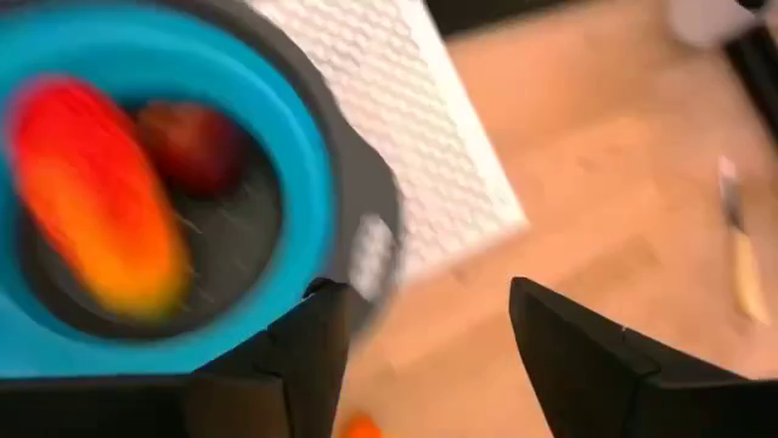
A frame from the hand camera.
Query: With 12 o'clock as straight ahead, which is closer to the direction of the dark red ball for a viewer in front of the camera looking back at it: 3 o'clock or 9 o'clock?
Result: 3 o'clock.
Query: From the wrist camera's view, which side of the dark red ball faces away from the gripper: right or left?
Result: Left.
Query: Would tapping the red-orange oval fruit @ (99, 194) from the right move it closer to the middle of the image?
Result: No.
